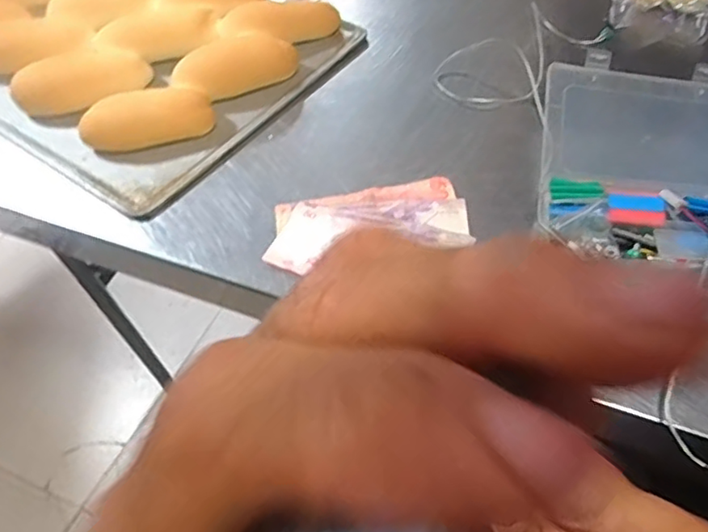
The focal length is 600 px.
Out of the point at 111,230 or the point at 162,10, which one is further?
the point at 162,10

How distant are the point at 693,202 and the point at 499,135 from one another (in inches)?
7.38

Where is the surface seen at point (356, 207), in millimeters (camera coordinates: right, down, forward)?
(5, -52, 528)

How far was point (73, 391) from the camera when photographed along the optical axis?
1284 mm

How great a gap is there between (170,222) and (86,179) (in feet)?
0.320

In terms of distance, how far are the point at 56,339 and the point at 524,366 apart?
46.04 inches

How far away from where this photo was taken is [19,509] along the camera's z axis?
1150 mm

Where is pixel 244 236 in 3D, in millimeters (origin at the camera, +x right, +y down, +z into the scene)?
(-90, -26, 524)

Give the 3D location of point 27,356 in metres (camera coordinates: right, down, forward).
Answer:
(-0.661, 0.183, 1.339)

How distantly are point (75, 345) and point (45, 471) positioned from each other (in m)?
0.253

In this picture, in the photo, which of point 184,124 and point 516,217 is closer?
point 516,217

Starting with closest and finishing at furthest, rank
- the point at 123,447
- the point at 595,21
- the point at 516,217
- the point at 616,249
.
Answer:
the point at 616,249
the point at 516,217
the point at 595,21
the point at 123,447

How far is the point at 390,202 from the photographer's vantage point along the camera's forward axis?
0.525 meters

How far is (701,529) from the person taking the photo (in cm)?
32.2

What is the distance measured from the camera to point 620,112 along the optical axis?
533 millimetres

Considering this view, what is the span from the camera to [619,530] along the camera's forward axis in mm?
319

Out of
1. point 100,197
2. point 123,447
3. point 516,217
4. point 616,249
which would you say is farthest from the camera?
point 123,447

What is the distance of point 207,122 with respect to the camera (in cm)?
59.3

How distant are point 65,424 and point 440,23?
1.041 m

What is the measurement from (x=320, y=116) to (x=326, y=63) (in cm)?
7.6

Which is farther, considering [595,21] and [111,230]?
[595,21]

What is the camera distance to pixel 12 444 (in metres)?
1.232

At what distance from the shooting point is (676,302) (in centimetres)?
42.4
